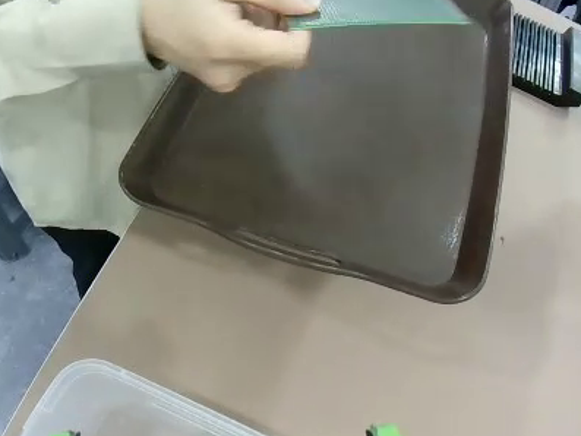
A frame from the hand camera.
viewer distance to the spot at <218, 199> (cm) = 47
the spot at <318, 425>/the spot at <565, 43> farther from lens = spot at <565, 43>
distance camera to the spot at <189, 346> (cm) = 52
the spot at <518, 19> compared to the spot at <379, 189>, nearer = spot at <379, 189>
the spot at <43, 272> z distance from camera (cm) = 145
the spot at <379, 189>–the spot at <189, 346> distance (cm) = 24
